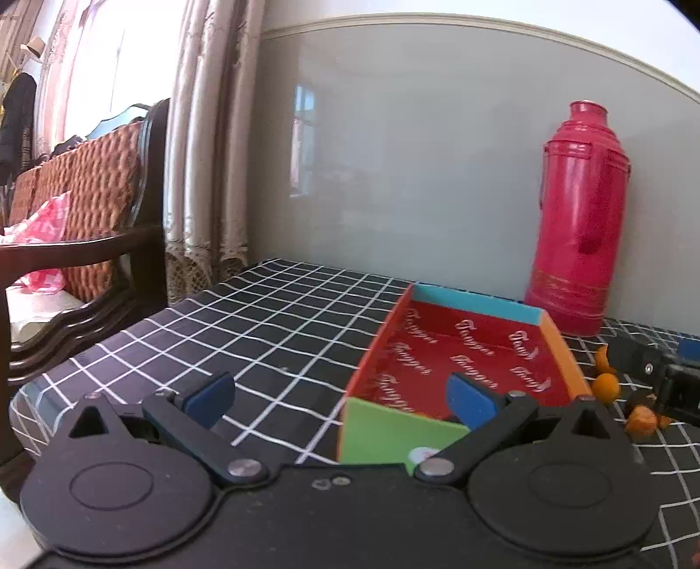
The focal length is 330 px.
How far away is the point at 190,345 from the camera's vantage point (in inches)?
12.41

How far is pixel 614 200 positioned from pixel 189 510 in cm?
53.0

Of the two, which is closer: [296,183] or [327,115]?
[327,115]

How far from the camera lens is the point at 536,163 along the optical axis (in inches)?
18.75

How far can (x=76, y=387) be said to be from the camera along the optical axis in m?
0.212

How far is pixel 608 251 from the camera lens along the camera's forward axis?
0.356 m

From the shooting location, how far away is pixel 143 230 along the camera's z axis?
0.613 m

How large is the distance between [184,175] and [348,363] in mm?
497

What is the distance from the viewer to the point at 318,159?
0.619 metres

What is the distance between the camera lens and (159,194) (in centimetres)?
65.2

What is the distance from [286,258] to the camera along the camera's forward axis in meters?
0.701

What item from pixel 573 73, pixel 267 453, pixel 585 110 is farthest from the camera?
pixel 573 73

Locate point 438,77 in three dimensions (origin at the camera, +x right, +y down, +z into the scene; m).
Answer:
(0.180, -0.411, 0.492)

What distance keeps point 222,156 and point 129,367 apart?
0.475 m

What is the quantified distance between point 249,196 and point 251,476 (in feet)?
2.351

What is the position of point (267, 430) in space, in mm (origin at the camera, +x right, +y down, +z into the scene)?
(-53, 96, 217)

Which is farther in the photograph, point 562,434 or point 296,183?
point 296,183

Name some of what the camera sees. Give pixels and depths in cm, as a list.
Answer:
- tall pink thermos flask (577, 219): 35.6 cm
- dark wooden chair (88, 197): 67.7 cm
- shallow box (476, 306): 35.6 cm
- white grid (263, 328): 36.7 cm
- curtain (206, 131): 53.2 cm
